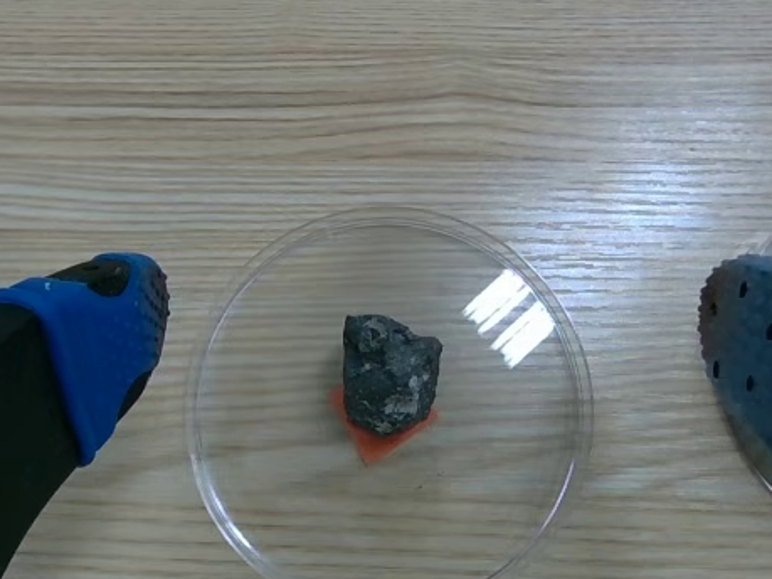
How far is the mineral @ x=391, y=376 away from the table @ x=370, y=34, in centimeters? The segment joining the mineral and the table has a length of 10.6 centimetres.
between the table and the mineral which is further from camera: Comparing how far the table and the mineral are from the camera, the farther is the table.
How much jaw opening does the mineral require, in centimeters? In reality, the mineral is 2.2 centimetres wide.
